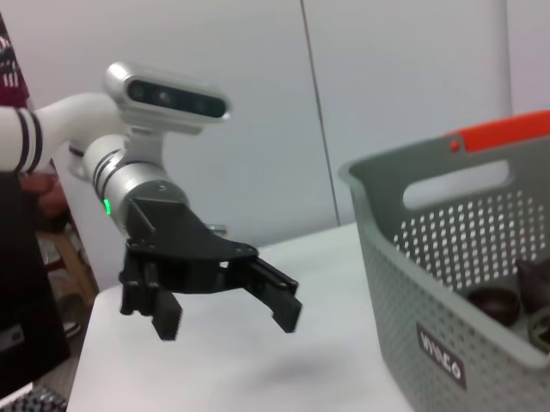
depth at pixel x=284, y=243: 0.796 meters.
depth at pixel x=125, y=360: 0.582 meters.
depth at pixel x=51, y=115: 0.496 meters.
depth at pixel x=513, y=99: 0.822 meters.
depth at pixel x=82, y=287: 2.464 meters.
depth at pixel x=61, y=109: 0.502 meters.
